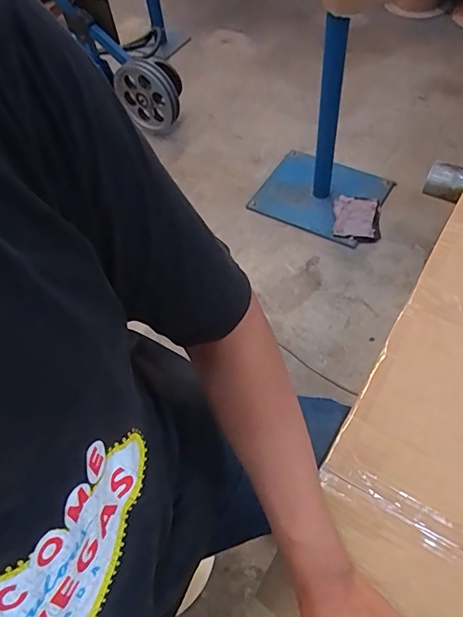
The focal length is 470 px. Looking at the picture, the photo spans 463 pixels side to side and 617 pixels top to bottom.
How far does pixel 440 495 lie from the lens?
530mm

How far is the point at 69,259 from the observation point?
0.26m

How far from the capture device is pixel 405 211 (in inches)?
66.58

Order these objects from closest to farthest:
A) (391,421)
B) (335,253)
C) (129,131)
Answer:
(129,131), (391,421), (335,253)

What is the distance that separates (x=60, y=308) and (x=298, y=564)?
0.34 m

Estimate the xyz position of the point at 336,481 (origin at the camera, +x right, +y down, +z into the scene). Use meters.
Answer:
(0.121, 0.199, 0.543)

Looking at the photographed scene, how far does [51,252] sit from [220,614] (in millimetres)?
1139

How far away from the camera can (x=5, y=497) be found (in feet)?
0.77

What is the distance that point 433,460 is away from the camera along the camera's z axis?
0.56m

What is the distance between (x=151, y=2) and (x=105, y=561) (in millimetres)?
2570

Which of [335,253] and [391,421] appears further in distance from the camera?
[335,253]

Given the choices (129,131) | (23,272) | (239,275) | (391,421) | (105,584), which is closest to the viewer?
(23,272)

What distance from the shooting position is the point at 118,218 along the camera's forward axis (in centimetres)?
29.6

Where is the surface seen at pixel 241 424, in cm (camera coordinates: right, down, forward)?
(0.9, 10.4, 42.0)

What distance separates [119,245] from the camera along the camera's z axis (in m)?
0.30

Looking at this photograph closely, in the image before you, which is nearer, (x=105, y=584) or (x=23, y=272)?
(x=23, y=272)

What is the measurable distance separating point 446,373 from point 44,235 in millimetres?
540

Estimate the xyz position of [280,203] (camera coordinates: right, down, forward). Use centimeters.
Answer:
(19.0, -40.8, 182.0)

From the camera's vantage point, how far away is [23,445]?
0.787 feet

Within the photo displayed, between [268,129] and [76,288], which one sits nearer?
[76,288]

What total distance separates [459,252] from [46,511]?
26.53 inches

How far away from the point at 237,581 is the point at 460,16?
2.67 m

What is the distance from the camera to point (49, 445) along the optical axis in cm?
25.7
